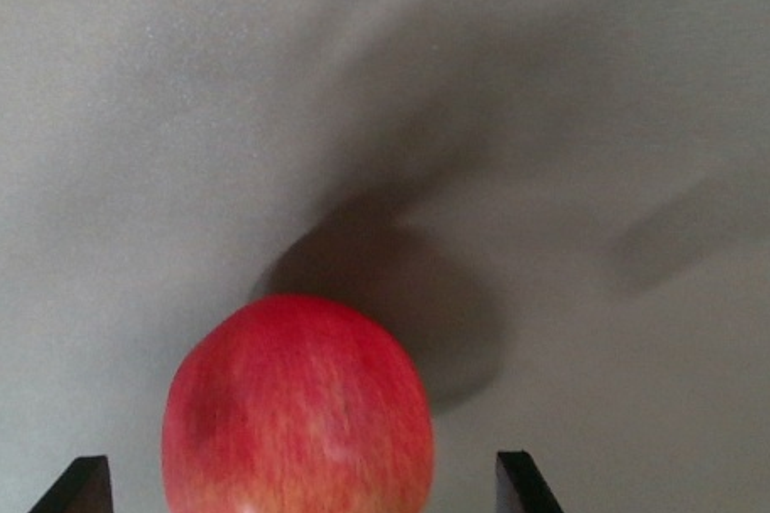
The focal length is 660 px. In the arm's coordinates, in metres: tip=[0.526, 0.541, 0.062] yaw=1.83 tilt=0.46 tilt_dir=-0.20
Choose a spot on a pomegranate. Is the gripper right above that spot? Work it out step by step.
Pomegranate: pixel (298, 446)
Going straight down, the gripper lands at: (305, 466)
Gap right in the image: about 0.000 m
Gap up in the image: about 0.013 m
Image right, in the arm's axes = (cos(yaw), sin(yaw)) = (cos(1.83), sin(1.83)) = (-0.256, 0.967)
Image up, in the arm's axes = (-sin(yaw), cos(yaw)) = (-0.967, -0.256)
Move = gap right * image right + gap up * image up = 0.000 * (-0.256, 0.967) + 0.013 * (-0.967, -0.256) = (-0.013, -0.003) m
Goal = tip + move = (0.526, 0.541) + (-0.013, -0.003) = (0.513, 0.538) m
Length of the move = sqrt((-0.013)^2 + (-0.003)^2) = 0.013 m
Lined up (within 0.02 m)? 0.013 < 0.02, so yes
